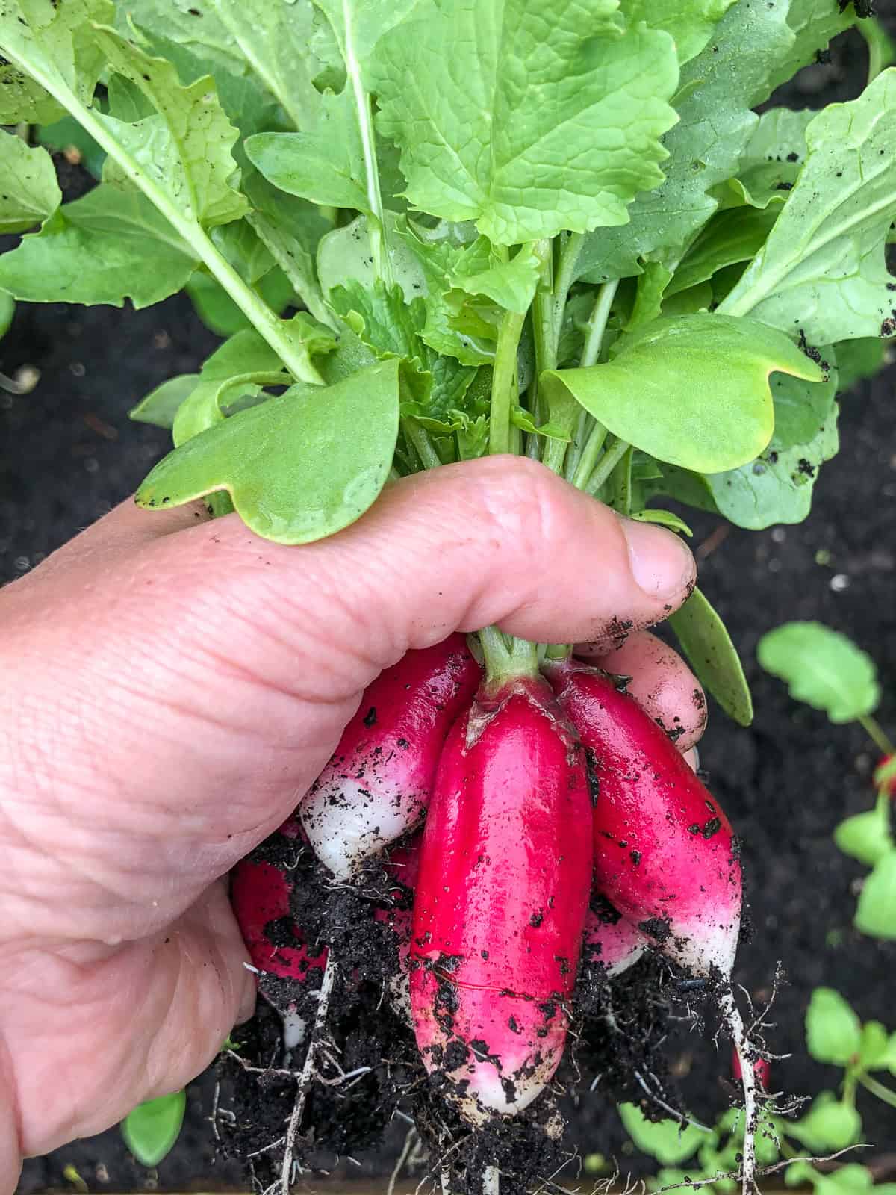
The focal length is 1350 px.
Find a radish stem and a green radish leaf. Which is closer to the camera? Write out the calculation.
Radish stem: pixel (564, 284), depth ≈ 17.1 cm
Green radish leaf: pixel (691, 390), depth ≈ 14.8 cm
Depths: 14.8 < 17.1
Answer: green radish leaf
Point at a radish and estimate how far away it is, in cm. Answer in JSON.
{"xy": [501, 898], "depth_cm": 16.8}
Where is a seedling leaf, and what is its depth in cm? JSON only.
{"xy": [714, 656], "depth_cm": 20.0}
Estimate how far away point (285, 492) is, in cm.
14.3
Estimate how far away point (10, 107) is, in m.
0.171
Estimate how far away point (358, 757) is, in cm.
17.8
